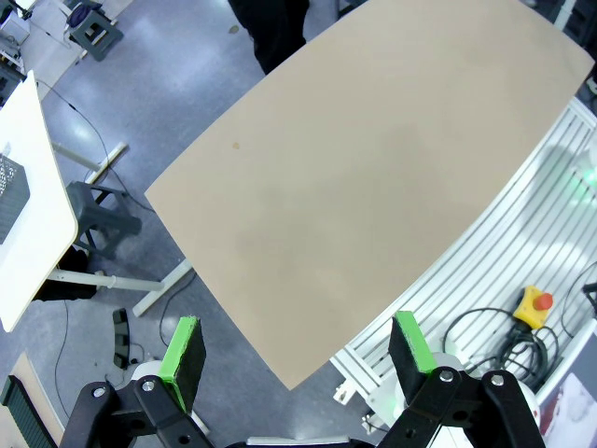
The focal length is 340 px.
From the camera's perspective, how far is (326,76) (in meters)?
0.765

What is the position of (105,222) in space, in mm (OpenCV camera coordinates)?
(-1034, -42, 1639)

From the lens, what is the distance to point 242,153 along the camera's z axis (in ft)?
2.528

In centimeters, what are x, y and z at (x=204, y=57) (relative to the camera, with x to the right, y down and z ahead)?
(-61.7, -115.8, 201.5)

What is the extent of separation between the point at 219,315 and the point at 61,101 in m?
2.451

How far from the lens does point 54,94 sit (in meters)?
2.425

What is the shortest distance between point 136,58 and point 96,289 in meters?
1.740

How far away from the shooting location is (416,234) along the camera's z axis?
642mm

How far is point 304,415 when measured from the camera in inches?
57.76

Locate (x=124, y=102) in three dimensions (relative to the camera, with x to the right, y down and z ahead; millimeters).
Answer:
(-1243, -924, 2110)

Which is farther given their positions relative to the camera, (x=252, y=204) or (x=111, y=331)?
(x=111, y=331)

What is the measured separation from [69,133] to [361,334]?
266.0 centimetres

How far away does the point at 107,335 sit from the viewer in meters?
1.796

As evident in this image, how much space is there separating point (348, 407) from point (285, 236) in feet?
3.675

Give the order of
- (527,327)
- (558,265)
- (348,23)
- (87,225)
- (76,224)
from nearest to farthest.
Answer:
1. (527,327)
2. (558,265)
3. (348,23)
4. (76,224)
5. (87,225)

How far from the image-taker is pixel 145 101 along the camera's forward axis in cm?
205.9

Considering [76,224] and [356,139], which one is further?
[76,224]

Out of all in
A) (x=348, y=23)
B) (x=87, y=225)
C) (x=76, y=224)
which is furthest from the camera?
(x=87, y=225)

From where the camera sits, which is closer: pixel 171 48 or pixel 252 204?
pixel 252 204

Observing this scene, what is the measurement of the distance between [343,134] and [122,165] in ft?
5.864

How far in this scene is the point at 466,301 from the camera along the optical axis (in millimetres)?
716

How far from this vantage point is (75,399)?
5.715 ft

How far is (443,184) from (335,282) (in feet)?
0.983
